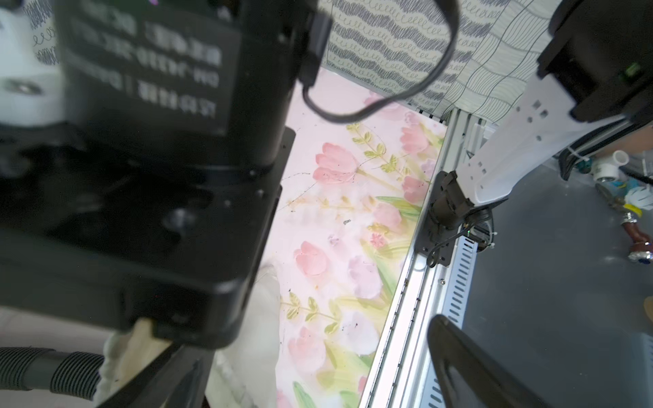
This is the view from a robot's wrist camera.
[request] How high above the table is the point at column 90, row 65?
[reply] 41.3 cm
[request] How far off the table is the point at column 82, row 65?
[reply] 41.2 cm
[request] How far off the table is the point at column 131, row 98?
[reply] 40.9 cm
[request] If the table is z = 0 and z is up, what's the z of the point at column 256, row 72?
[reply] 41.1 cm
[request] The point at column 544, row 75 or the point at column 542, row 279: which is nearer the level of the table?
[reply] the point at column 542, row 279
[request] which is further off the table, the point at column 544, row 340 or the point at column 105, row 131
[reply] the point at column 105, row 131
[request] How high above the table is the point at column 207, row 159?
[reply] 39.8 cm
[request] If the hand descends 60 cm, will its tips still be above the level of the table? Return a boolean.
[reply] false
